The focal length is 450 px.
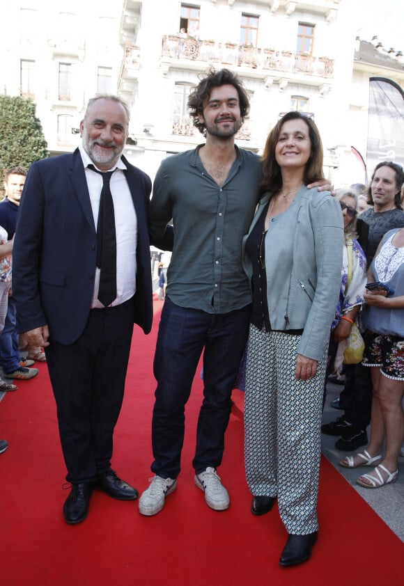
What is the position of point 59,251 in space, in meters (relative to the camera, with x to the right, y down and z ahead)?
(-0.69, -0.20, 2.15)

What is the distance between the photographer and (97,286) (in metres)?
2.22

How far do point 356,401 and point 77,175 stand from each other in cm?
240

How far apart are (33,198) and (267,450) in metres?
1.73

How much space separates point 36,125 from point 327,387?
53.3ft

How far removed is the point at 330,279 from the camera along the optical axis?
198cm

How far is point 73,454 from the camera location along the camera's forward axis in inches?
92.3

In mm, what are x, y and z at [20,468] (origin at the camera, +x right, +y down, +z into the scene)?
(-1101, 1063, 2707)

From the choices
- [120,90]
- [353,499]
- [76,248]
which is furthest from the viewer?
[120,90]

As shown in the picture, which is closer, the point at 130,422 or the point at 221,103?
the point at 221,103

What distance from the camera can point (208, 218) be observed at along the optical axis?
2320 millimetres

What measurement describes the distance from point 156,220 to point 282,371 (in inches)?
42.5

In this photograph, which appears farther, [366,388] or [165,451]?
[366,388]

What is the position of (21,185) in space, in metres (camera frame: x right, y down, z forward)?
(-1.63, -0.97, 4.04)

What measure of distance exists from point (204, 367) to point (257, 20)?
719 inches

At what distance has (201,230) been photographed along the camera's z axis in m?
2.34

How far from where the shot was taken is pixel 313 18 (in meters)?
17.5

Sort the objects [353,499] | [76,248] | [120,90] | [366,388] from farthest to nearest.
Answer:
[120,90], [366,388], [353,499], [76,248]

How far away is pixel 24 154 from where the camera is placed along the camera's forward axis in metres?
16.5

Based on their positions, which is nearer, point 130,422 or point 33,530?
point 33,530

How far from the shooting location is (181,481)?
2.69 m

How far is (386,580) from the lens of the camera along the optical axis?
77.4 inches

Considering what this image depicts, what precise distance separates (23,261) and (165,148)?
15.3 metres
